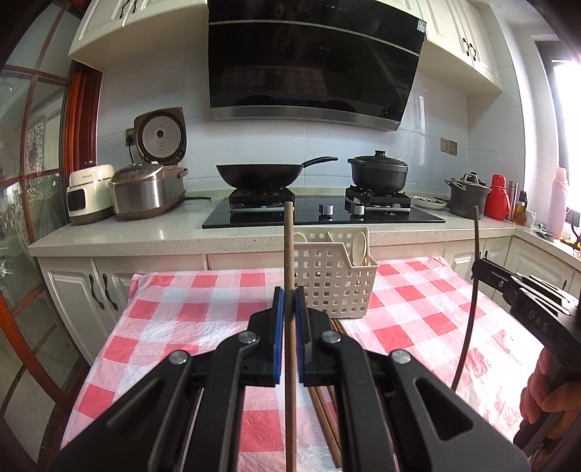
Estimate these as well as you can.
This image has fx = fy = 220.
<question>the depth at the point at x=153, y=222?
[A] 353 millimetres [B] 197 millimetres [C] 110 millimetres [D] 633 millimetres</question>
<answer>D</answer>
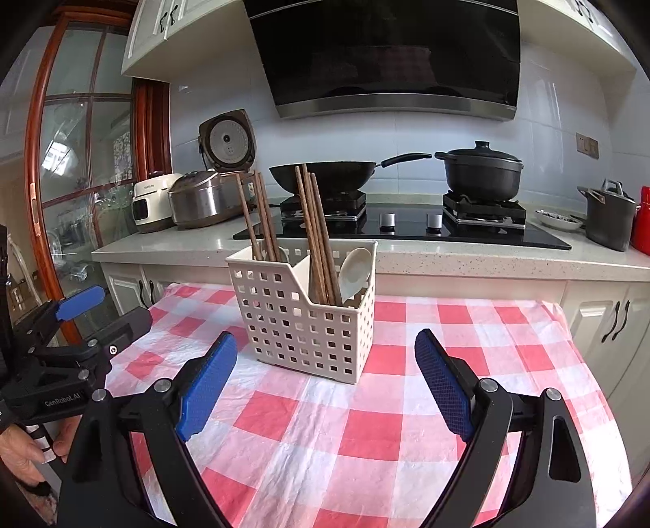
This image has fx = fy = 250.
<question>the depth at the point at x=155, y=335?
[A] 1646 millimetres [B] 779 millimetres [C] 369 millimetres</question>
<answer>C</answer>
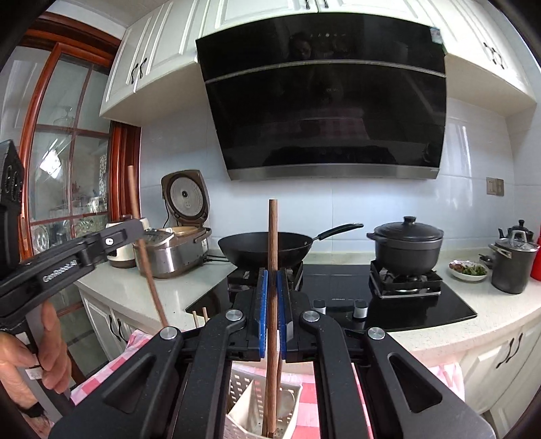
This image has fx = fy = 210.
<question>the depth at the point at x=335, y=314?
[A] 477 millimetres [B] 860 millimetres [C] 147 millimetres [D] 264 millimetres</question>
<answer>A</answer>
